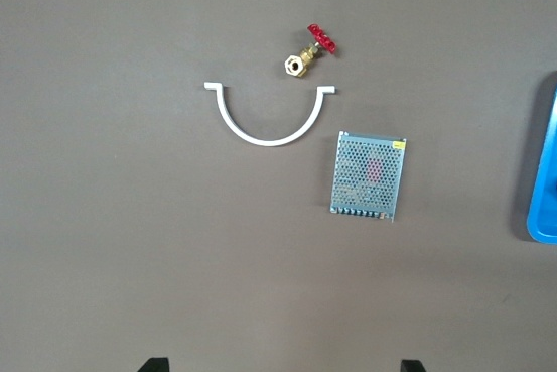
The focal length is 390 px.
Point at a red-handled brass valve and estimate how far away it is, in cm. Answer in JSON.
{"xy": [298, 63], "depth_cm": 56.8}
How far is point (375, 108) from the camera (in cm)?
60.6
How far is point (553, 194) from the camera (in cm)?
62.4
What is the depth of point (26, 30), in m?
0.60
